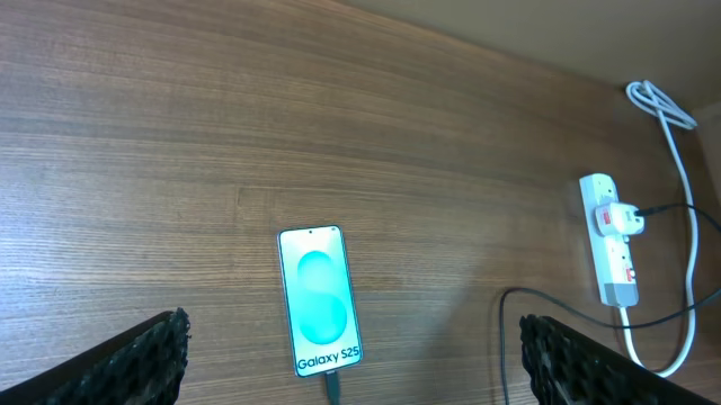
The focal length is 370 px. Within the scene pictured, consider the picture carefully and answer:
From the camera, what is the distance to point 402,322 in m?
0.410

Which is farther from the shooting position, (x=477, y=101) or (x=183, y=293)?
(x=477, y=101)

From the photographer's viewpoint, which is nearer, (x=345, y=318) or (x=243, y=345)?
(x=243, y=345)

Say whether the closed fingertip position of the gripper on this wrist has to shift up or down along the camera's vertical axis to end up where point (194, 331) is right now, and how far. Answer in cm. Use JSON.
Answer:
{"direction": "down", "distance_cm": 8.3}

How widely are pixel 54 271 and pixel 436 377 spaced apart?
384 millimetres

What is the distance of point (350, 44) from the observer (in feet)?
1.604

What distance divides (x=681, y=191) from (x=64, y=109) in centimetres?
98.0

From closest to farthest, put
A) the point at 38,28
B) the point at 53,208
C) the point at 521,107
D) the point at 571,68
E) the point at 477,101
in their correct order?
the point at 53,208, the point at 38,28, the point at 477,101, the point at 521,107, the point at 571,68

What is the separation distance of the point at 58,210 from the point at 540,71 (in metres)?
0.701

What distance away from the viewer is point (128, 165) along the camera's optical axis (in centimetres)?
34.6

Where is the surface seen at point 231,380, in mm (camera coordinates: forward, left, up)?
(331, 118, -162)

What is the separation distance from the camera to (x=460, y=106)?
0.535m

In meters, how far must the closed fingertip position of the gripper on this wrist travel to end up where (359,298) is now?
0.311

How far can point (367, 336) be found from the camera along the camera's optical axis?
0.391 m

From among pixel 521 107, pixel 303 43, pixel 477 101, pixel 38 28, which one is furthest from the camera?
pixel 521 107

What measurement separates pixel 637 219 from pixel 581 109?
22.7 cm

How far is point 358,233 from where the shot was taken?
419 mm

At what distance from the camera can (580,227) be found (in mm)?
568

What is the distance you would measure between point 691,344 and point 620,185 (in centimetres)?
27.9

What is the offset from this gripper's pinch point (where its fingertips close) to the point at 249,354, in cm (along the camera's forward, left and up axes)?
(24.7, 10.4, -10.9)

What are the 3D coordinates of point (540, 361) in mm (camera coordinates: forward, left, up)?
(96, -47, -42)

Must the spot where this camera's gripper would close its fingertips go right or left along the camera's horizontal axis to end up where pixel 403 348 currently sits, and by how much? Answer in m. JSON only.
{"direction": "right", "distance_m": 0.048}

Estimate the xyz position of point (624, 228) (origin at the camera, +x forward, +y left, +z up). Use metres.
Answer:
(0.525, -0.383, -0.037)

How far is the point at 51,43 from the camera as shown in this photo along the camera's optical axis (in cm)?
34.9

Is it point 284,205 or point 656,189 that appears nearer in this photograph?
point 284,205

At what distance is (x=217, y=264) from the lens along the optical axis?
35.3 centimetres

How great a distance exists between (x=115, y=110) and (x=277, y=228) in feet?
0.641
